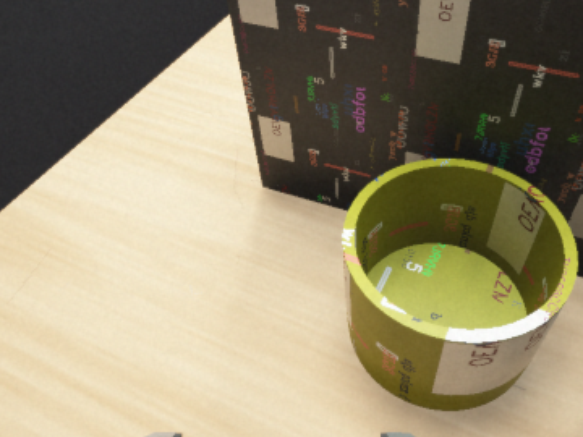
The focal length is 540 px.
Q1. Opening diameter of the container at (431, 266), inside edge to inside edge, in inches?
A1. About 3 inches.

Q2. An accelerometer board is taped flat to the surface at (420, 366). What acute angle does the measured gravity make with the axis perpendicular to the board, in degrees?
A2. About 89°.

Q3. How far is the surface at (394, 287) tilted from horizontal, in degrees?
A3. About 0°.

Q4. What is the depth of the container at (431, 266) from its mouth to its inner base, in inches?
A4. About 2 inches.

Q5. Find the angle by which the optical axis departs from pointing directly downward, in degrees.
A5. About 41°.

